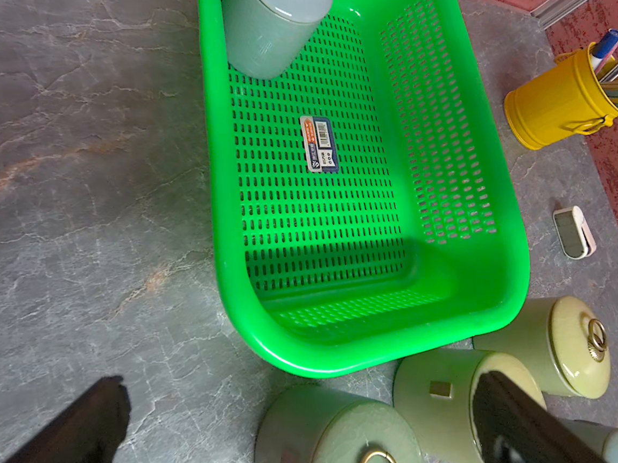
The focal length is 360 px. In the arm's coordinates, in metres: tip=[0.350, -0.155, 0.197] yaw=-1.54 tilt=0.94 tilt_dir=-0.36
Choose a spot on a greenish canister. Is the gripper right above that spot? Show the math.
Greenish canister: pixel (338, 456)
Spot straight below the gripper: (175, 361)
Error right in the picture ≈ 0.075 m
Error up in the picture ≈ -0.042 m
Picture right, in the arm's axes = (cos(yaw), sin(yaw)) = (cos(-1.54), sin(-1.54)) = (0.031, -1.000)
Picture up, in the arm's axes = (-sin(yaw), cos(yaw)) = (1.000, 0.031)
Move = error right * picture right + error up * picture up = 0.075 * (0.031, -1.000) + (-0.042) * (1.000, 0.031) = (-0.040, -0.076) m
New position = tip + move = (0.350, -0.155) + (-0.040, -0.076) = (0.310, -0.231) m
Length of the move = sqrt((-0.040)^2 + (-0.076)^2) = 0.086 m
Lined up (within 0.02 m)? 0.086 >= 0.02, so no
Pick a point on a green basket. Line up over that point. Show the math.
Green basket: pixel (374, 261)
Spot straight below the gripper: (175, 361)
Error right in the picture ≈ 0.174 m
Error up in the picture ≈ 0.078 m
Picture right, in the arm's axes = (cos(yaw), sin(yaw)) = (cos(-1.54), sin(-1.54)) = (0.031, -1.000)
Picture up, in the arm's axes = (-sin(yaw), cos(yaw)) = (1.000, 0.031)
Move = error right * picture right + error up * picture up = 0.174 * (0.031, -1.000) + 0.078 * (1.000, 0.031) = (0.083, -0.172) m
New position = tip + move = (0.350, -0.155) + (0.083, -0.172) = (0.433, -0.327) m
Length of the move = sqrt(0.083^2 + (-0.172)^2) = 0.191 m
Already lined up (within 0.02 m)? 0.191 >= 0.02, so no
